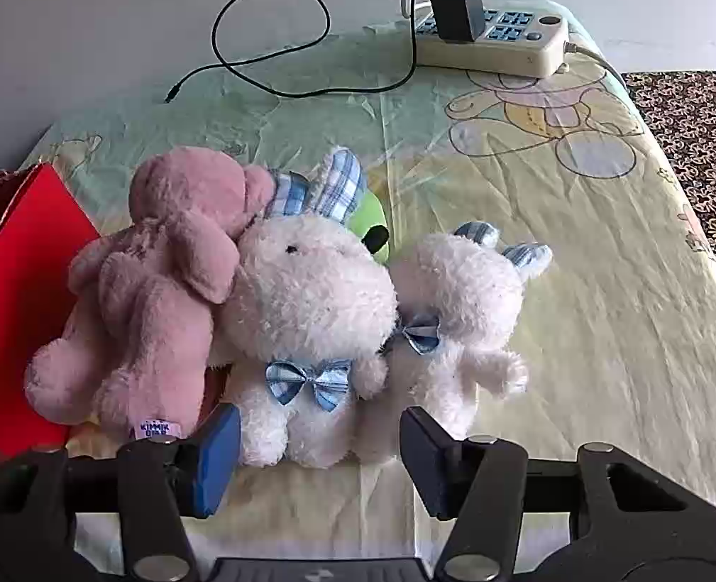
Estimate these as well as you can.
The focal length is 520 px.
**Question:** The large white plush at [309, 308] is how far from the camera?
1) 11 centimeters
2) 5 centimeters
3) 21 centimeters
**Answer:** 3

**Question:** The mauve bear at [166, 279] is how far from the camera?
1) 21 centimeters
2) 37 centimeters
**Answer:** 1

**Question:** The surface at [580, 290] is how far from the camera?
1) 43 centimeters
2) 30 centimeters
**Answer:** 2

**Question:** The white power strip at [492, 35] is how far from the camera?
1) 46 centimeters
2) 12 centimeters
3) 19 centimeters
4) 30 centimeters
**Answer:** 1

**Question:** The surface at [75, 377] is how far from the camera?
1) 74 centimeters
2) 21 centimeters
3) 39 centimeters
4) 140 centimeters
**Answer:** 2

